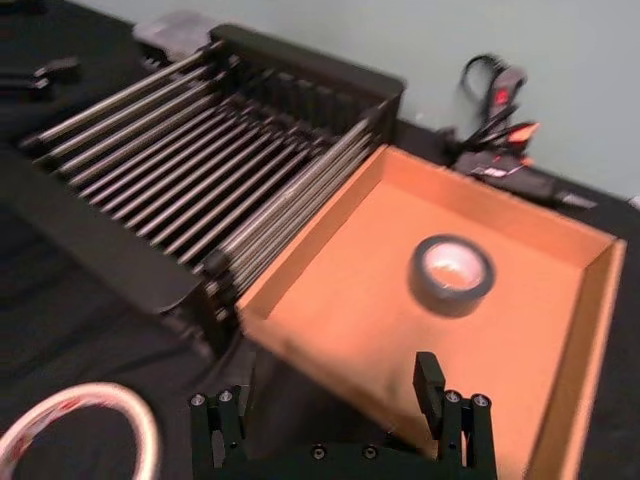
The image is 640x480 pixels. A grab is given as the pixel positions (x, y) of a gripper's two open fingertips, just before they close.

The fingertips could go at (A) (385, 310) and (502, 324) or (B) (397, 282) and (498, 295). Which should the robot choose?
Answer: B

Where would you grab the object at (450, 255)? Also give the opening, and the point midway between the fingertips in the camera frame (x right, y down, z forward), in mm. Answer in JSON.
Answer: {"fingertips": [[395, 261], [498, 305]], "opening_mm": 82, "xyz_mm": [94, 28, 300]}

